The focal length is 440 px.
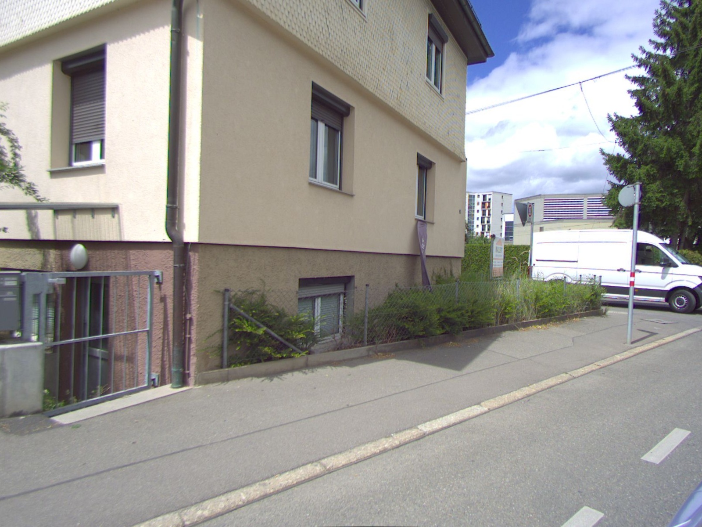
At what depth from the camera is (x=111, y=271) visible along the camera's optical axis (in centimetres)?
429

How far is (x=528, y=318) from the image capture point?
8.70 metres

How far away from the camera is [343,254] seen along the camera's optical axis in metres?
6.90

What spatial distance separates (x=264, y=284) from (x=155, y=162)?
1759 millimetres

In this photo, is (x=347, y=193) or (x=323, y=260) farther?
(x=347, y=193)

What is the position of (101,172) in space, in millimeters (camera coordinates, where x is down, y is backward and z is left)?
(-1033, -5291, 2951)

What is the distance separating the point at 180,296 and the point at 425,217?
7.01 m

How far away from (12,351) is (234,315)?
335 centimetres

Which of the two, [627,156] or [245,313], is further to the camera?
[627,156]

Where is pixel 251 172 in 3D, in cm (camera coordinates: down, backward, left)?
(-100, -504, 114)

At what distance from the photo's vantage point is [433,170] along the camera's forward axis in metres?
10.4

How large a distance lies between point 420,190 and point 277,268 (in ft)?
19.3

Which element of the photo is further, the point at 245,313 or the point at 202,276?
the point at 245,313

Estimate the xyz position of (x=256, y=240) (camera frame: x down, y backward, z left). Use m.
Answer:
(-0.26, -5.19, 1.12)

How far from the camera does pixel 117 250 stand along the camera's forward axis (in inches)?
206

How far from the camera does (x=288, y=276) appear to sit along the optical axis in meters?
5.76

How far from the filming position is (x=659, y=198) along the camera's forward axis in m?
21.2

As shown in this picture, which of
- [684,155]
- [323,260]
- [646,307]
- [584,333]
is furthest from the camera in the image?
[684,155]

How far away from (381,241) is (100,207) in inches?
174

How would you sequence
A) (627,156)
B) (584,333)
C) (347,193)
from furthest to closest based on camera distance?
(627,156) → (584,333) → (347,193)

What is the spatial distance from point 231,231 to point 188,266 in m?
0.58

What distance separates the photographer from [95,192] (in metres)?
5.37

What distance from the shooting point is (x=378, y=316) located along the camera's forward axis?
6.58 meters
